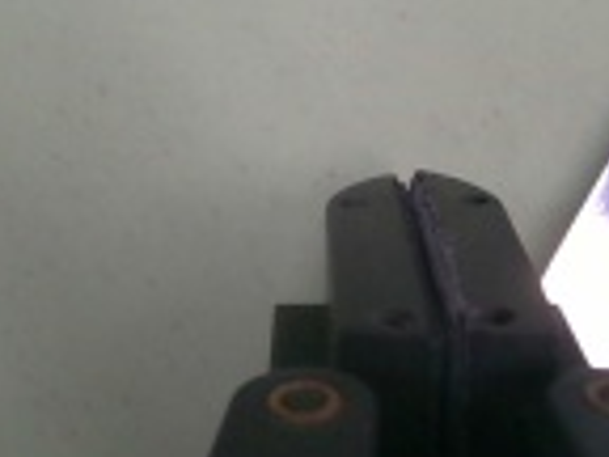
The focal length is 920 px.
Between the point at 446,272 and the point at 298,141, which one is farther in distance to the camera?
the point at 298,141

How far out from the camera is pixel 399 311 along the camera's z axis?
0.080 m

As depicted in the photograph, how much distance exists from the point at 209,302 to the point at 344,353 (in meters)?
0.042

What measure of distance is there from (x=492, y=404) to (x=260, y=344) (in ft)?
0.144

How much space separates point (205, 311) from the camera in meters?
0.117

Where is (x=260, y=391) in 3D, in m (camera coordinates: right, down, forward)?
(-0.003, 0.013, 0.073)

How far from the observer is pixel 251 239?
117 mm

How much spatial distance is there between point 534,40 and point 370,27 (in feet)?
0.070

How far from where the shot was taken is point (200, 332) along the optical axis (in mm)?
117

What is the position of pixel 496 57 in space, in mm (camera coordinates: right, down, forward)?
(25, -22, 117)

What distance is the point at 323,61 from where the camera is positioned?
0.390 feet

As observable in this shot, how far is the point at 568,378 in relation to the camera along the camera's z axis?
0.074 m

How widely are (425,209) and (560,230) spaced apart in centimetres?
2.4

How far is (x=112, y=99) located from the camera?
0.395 feet

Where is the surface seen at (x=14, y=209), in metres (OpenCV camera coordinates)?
(-0.038, -0.003, 0.120)

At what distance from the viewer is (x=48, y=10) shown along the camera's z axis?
122 millimetres

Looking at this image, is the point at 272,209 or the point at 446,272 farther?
the point at 272,209

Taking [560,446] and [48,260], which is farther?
[48,260]

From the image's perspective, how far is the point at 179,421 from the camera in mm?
116
